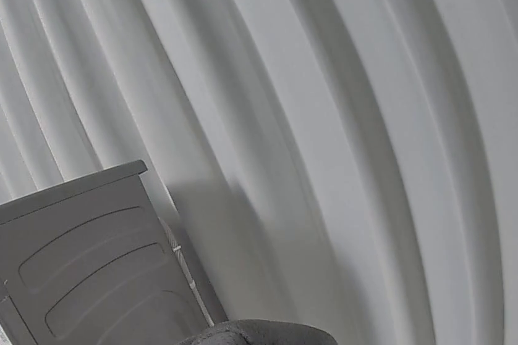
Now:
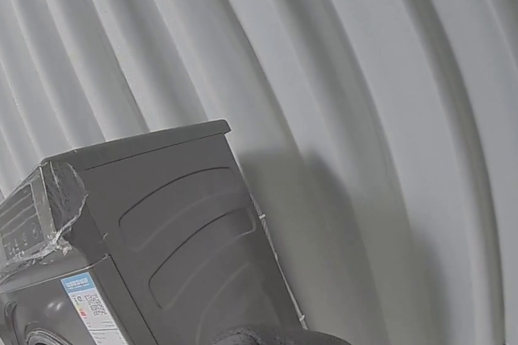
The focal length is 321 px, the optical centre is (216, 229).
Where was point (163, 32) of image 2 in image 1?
[104, 66]
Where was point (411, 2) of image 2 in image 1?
[320, 36]
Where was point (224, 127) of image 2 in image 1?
[139, 168]
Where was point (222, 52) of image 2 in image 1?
[151, 89]
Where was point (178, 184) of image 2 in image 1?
[81, 230]
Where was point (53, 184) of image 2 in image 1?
out of view
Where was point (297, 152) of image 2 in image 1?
[224, 182]
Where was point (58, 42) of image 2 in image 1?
[17, 71]
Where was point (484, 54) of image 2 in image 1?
[398, 85]
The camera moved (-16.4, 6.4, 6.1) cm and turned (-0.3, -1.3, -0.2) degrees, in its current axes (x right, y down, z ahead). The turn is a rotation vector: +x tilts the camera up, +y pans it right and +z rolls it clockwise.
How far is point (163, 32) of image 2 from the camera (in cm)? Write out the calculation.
In image 1: (104, 66)
Lens distortion: too large to triangulate
Estimated depth: about 82.0 cm
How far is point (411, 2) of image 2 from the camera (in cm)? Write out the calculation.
In image 1: (320, 36)
Lens distortion: too large to triangulate
Estimated depth: about 48.4 cm
